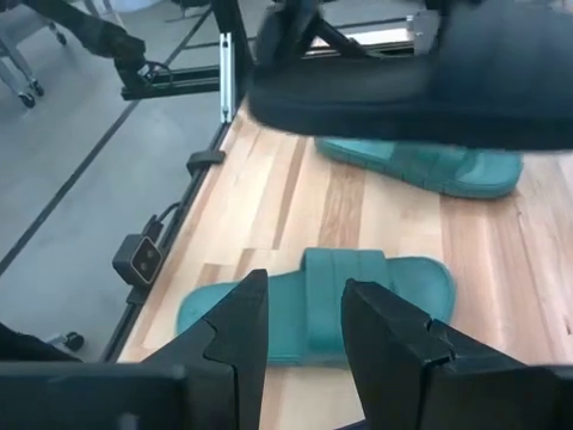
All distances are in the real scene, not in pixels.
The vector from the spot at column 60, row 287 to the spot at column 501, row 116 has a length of 188.5 cm.
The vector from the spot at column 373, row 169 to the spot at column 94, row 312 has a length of 143.5 cm.
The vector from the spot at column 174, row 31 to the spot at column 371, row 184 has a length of 378.1 cm.
